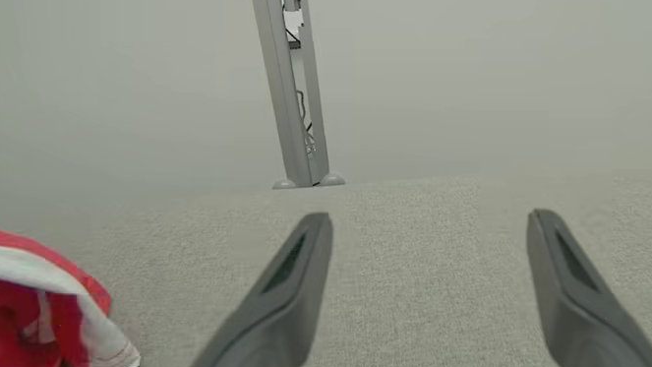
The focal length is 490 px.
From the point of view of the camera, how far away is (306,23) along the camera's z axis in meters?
0.661

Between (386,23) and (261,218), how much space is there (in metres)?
0.361

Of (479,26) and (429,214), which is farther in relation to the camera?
(479,26)

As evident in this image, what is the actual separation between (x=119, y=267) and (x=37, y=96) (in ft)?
1.507

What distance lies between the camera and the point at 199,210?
458mm

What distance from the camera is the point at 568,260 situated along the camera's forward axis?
0.086 meters

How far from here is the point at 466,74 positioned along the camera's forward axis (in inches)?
26.44

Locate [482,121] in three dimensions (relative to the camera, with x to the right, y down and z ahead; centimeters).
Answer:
(23.2, -9.1, 70.2)

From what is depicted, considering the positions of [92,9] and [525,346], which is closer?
[525,346]

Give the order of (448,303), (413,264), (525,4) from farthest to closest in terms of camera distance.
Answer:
(525,4), (413,264), (448,303)

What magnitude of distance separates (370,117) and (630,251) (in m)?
0.454

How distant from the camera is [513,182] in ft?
1.406

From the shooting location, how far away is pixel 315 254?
0.326ft

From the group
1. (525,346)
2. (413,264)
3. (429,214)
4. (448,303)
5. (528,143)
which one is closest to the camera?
(525,346)

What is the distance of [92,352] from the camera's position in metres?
0.267

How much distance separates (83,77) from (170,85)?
0.367 ft

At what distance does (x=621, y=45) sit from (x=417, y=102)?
0.308m

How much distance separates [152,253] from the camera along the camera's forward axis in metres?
0.389

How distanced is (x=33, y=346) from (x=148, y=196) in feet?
1.764

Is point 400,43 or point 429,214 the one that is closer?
point 429,214

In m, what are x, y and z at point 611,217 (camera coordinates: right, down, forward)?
(0.223, 0.029, 0.356)

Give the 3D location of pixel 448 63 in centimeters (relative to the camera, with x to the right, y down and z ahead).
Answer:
(17.2, -17.0, 66.7)

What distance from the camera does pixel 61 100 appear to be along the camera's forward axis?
72.6cm
